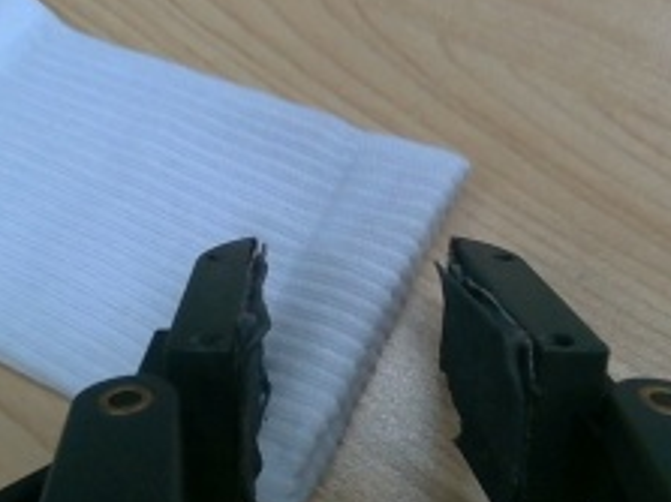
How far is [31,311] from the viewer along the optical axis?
0.403 feet

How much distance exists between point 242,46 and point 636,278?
3.71 inches

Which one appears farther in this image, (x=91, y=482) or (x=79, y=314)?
(x=79, y=314)

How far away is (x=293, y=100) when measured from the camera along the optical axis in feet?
0.46

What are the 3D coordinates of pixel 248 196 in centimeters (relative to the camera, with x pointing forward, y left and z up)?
(12.7, 1.7, 1.1)

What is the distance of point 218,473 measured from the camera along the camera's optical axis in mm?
74

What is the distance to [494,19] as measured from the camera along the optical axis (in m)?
0.15

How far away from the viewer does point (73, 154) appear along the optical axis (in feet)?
0.45

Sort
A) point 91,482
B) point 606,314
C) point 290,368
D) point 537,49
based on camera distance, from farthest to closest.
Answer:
point 537,49 → point 606,314 → point 290,368 → point 91,482

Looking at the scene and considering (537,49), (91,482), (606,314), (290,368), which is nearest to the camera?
(91,482)

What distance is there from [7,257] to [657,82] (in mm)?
137

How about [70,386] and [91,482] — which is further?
[70,386]

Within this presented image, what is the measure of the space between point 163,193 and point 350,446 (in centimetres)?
6.3

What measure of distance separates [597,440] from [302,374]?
0.133ft

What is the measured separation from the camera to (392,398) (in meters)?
0.11

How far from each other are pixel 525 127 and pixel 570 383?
0.246ft

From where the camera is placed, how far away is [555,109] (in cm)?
13.6

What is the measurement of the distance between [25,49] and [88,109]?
0.084ft

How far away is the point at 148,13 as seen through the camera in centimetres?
15.1

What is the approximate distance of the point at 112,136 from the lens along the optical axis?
137mm

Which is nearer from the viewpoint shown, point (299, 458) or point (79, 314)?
point (299, 458)

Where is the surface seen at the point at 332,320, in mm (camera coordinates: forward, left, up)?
(99, 1, -10)

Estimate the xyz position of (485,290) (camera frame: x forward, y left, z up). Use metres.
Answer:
(0.085, -0.019, -0.005)
